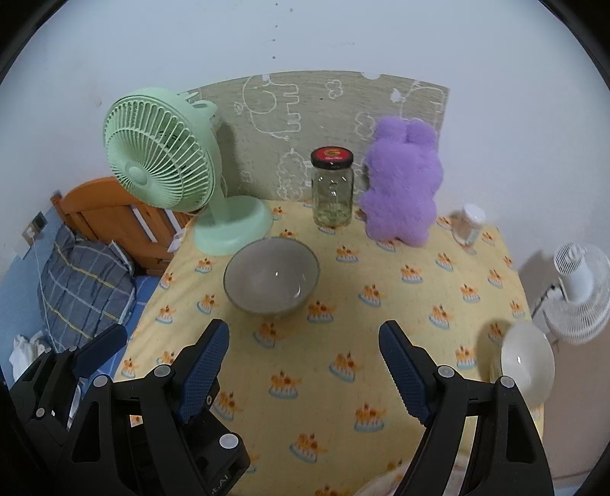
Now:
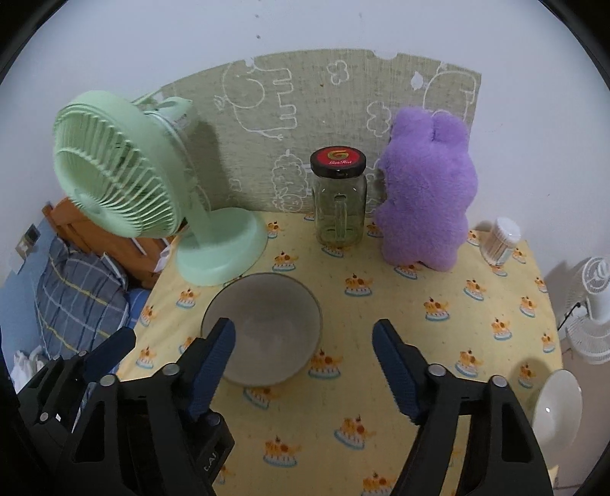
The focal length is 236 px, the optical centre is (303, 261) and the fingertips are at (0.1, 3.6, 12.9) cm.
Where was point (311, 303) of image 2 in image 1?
[311, 258]
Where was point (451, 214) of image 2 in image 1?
[420, 198]
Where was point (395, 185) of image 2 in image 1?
[376, 176]
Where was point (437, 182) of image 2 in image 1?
[409, 173]
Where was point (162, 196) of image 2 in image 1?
[203, 167]
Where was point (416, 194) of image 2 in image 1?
[392, 182]
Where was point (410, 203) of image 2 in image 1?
[387, 189]
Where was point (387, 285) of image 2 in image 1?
[370, 255]
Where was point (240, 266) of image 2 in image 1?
[251, 239]
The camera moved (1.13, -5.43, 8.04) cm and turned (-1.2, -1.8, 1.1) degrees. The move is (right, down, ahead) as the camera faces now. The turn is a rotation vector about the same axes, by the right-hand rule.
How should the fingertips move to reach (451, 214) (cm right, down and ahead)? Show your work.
Match in image 1: (420, 198)
Lens distortion: too large to triangulate
Estimated depth ≈ 24.7 cm
Right of the camera ≈ 18.4 cm
Down from the camera ≈ -5.8 cm
From the fingertips = (right, down, depth) - fingertips = (18.4, -5.8, 24.7) - (0.1, 3.6, 12.9) = (18.3, -9.4, 11.8) cm
If I closed now, would that point be between the fingertips? no
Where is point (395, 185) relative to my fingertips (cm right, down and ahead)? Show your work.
Match in image 1: (376, 176)
Lens distortion: too large to triangulate
Estimated depth ≈ 27.4 cm
Right of the camera ≈ 11.8 cm
Down from the camera ≈ -9.7 cm
From the fingertips = (right, down, depth) - fingertips = (11.8, -9.7, 27.4) - (0.1, 3.6, 12.9) = (11.7, -13.3, 14.5) cm
If I closed now, would that point be between the fingertips? no
